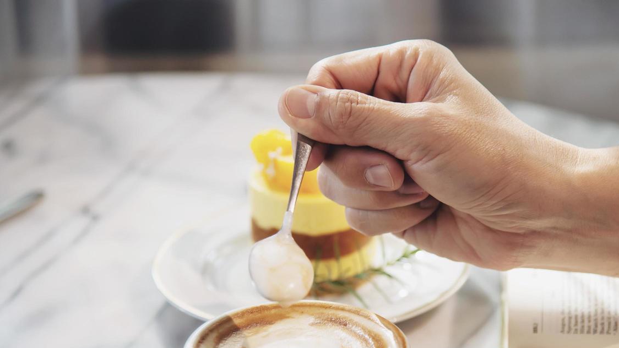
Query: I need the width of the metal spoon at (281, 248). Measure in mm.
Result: Roughly 23mm.
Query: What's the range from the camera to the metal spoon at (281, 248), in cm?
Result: Its depth is about 56.7cm.
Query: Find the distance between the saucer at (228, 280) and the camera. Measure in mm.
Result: Depth: 694mm.
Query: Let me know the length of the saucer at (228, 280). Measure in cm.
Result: Looks like 17.6cm.
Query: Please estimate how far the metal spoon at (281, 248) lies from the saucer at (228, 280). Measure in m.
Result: Approximately 0.135m.
